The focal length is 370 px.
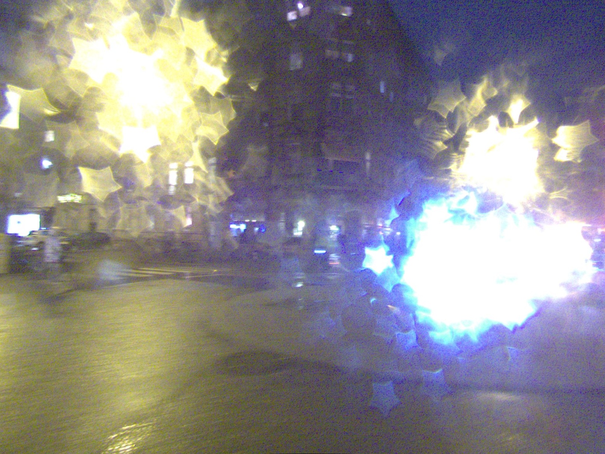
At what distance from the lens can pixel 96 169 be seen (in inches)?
1478

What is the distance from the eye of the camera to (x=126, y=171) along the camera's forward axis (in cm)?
3530

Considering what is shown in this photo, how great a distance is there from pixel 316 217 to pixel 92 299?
17077 millimetres

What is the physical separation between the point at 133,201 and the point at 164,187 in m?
4.23

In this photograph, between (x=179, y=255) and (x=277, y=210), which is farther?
(x=277, y=210)

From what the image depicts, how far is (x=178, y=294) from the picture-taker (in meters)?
8.82

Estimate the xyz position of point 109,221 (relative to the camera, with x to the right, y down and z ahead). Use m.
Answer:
(-18.60, -0.47, 36.53)

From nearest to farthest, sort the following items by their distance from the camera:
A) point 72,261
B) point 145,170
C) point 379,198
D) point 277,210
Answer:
point 72,261
point 277,210
point 379,198
point 145,170

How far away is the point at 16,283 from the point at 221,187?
18794 millimetres

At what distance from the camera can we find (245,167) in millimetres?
27214

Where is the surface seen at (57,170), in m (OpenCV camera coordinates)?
(-26.73, -5.94, 41.44)

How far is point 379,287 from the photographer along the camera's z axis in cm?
953

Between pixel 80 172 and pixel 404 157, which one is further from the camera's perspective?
pixel 80 172

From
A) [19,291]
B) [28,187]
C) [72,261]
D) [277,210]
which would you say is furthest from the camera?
[28,187]

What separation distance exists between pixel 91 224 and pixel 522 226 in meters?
38.4

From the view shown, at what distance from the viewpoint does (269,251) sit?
25686 mm

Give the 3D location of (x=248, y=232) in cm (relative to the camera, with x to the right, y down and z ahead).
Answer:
(-385, 38, 2694)

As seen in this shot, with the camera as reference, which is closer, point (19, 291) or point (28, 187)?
point (19, 291)

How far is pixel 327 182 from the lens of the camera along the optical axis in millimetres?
23490

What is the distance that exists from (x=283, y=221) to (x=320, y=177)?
5640 mm

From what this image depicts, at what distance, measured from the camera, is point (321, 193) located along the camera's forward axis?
24.3m

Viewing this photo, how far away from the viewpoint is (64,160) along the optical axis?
134ft

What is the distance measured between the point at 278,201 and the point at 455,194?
39.7 meters
